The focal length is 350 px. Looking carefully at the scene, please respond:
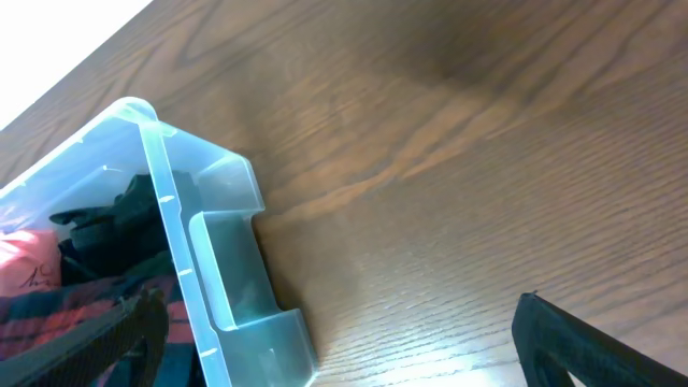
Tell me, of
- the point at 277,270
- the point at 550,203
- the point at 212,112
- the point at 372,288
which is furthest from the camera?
the point at 212,112

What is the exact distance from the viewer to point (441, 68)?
11.73 inches

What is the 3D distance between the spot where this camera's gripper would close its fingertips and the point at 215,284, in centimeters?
15.9

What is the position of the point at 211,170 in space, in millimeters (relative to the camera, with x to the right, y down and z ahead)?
(-137, -23, 368)

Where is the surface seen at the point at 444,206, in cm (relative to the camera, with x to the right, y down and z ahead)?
(8.6, 1.2, 28.9)

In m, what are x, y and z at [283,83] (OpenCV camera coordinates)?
(-0.059, -0.112, 0.359)

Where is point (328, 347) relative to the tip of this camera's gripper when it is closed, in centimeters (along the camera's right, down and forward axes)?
(-1.1, 10.8, 22.5)

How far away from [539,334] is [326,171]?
0.863ft

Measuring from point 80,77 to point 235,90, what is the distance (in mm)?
280

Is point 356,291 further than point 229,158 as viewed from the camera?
No

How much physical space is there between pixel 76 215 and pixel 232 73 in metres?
0.218

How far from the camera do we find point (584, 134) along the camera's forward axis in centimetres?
25.5

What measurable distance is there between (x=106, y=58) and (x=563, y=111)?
542 millimetres

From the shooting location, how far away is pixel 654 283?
23.3cm

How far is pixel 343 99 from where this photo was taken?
1.086 ft

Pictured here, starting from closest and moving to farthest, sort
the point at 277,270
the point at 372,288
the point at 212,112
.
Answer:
the point at 372,288, the point at 277,270, the point at 212,112

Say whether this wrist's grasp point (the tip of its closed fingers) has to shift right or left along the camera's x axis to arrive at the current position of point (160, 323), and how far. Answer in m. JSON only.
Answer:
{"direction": "left", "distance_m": 0.048}

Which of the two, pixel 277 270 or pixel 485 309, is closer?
pixel 485 309

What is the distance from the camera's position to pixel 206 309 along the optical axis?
21.0 cm

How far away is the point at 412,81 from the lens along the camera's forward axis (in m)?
0.307

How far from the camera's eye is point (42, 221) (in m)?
0.354

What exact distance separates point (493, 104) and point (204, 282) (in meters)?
0.252

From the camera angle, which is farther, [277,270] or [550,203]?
[277,270]

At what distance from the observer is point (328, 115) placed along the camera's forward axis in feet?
1.102

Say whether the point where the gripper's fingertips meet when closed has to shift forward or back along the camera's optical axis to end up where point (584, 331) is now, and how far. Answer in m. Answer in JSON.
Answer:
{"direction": "back", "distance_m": 0.024}

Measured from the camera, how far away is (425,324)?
0.289 metres

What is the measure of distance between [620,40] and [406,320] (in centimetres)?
26.7
